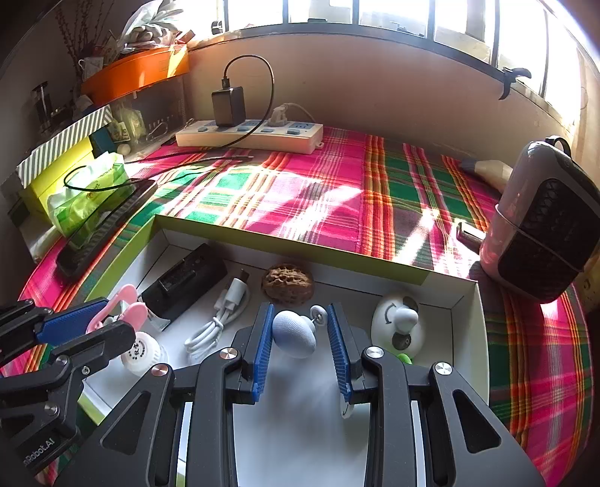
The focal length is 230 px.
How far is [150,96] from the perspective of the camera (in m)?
0.324

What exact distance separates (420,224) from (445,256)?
42 mm

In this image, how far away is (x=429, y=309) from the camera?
0.138 metres

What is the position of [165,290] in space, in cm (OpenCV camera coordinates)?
(-8.1, 2.4, 12.5)

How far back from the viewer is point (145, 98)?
0.316 meters

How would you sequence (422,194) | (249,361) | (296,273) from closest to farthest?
(249,361)
(296,273)
(422,194)

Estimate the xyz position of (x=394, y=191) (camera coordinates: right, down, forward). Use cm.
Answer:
(10.9, -6.8, 24.0)

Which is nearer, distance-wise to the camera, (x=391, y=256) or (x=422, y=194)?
(x=391, y=256)

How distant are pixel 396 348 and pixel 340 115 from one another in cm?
42.2

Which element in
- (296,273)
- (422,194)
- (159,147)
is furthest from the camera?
(159,147)

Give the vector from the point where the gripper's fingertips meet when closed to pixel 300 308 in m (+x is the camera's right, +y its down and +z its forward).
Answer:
(0.001, -0.001, 0.013)

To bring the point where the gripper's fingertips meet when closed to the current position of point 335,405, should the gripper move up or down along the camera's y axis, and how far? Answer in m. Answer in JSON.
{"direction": "down", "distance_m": 0.046}

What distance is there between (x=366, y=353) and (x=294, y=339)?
0.035 m

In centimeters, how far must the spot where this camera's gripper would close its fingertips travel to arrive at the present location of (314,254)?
3.7

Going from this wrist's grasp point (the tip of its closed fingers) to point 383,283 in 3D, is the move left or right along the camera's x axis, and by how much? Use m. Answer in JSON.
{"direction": "right", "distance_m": 0.052}

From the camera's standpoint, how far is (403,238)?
18.9cm

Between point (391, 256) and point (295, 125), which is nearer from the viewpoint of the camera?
point (391, 256)

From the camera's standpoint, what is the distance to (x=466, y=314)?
11.5 cm

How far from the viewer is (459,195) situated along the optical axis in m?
0.247

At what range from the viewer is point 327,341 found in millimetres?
128

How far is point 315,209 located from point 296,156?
4.64 inches

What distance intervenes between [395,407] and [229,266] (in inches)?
5.49

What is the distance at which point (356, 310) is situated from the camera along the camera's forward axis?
14.1 cm

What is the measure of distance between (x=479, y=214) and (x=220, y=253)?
0.964ft

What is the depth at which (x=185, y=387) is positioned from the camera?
0.062 meters

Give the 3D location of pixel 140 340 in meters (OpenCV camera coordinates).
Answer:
(-0.092, 0.052, 0.105)

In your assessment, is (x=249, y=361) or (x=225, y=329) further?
(x=225, y=329)
